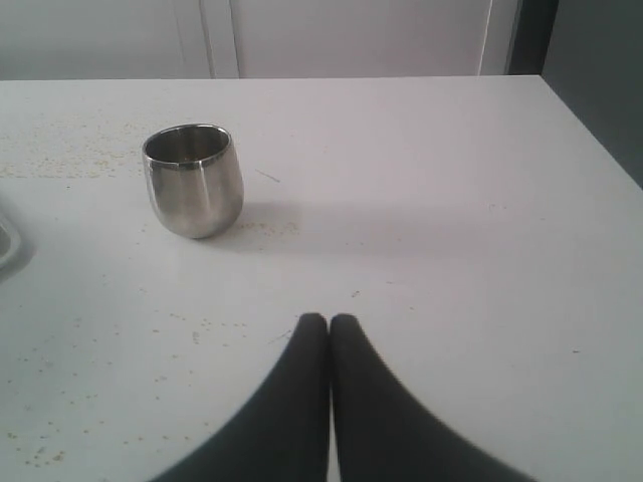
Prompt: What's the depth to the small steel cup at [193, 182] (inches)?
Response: 14.3

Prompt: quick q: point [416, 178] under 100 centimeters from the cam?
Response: yes

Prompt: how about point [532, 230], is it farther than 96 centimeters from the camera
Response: no

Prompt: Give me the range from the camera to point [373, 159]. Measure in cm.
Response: 50.4

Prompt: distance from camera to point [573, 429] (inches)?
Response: 10.6

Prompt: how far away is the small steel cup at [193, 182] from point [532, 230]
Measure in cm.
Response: 27.2

